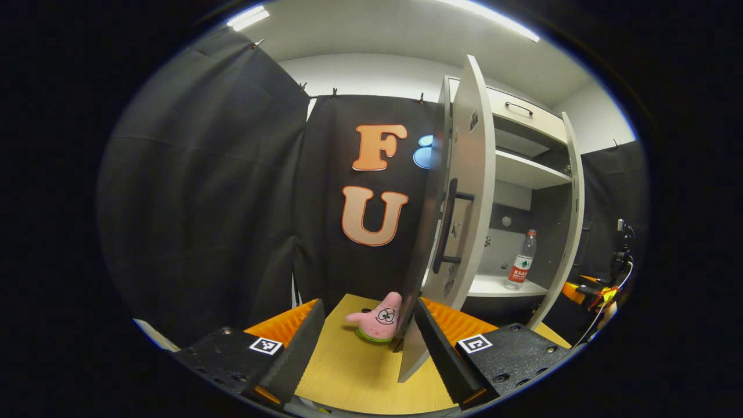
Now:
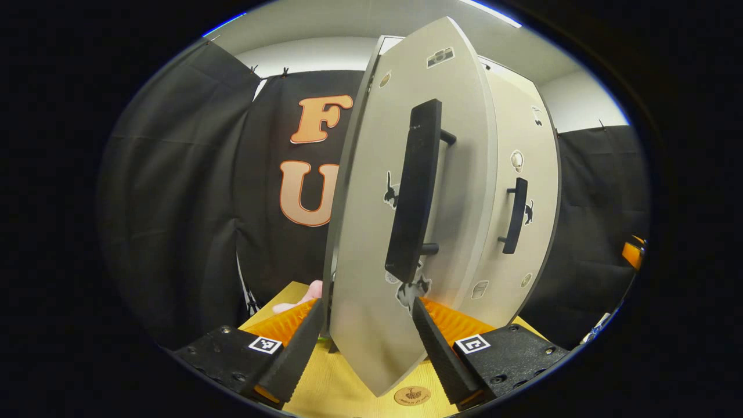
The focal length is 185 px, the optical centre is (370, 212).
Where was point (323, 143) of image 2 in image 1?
[384, 171]
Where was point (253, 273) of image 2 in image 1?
[307, 287]
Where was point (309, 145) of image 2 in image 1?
[370, 173]
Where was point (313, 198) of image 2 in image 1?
[375, 222]
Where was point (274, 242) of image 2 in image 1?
[333, 259]
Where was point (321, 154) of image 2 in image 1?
[382, 182]
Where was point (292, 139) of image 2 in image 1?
[354, 166]
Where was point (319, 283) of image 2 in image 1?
[396, 294]
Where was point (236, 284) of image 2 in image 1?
[288, 297]
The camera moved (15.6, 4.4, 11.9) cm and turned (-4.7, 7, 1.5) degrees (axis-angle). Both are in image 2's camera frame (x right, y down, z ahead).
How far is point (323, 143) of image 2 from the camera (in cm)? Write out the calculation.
Same point in image 1: (384, 171)
Lens distortion: too large to triangulate
Depth by eye ≈ 74.1 cm
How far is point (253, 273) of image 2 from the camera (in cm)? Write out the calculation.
Same point in image 1: (307, 287)
Lens distortion: too large to triangulate
Depth by eye ≈ 77.8 cm
